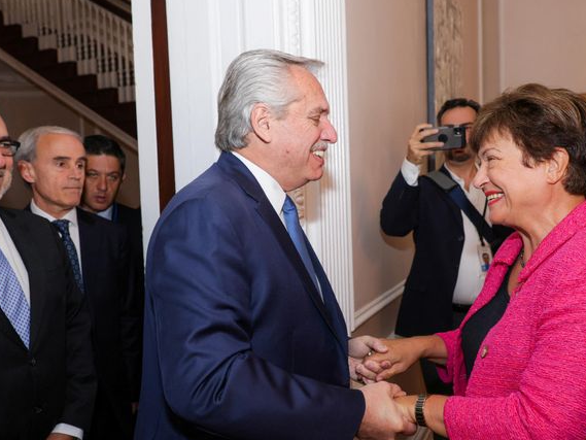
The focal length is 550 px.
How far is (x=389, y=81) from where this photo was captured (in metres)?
2.88

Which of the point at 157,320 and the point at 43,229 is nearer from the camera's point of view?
the point at 157,320

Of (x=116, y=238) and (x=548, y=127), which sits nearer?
(x=548, y=127)

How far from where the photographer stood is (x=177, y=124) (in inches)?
76.8

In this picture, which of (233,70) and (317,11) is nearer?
(233,70)

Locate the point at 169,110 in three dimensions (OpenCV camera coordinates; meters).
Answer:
(-0.44, -0.39, 1.99)

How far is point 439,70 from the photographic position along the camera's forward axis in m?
3.73

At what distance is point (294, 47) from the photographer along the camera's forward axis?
1.86 metres

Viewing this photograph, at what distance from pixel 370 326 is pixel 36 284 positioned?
4.96ft

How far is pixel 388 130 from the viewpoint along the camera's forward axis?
2.90 metres

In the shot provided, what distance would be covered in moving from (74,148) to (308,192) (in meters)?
1.14

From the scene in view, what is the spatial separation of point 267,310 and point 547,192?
0.70 m

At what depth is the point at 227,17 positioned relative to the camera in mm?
1852

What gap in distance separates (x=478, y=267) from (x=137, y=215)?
197 cm

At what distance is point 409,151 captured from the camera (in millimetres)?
2475

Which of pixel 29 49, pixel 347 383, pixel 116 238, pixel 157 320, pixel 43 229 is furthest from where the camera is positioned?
pixel 29 49

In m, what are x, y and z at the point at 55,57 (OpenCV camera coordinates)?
(-2.99, -2.04, 7.07)

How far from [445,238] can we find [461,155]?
44cm

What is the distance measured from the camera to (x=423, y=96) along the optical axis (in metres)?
3.60

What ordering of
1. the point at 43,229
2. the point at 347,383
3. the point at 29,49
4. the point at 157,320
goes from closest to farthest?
the point at 157,320 → the point at 347,383 → the point at 43,229 → the point at 29,49

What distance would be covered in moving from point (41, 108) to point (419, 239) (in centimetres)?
635

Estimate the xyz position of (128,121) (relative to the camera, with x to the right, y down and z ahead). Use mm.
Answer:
(-2082, -1248, 7069)

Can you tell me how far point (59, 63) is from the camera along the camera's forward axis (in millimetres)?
7030
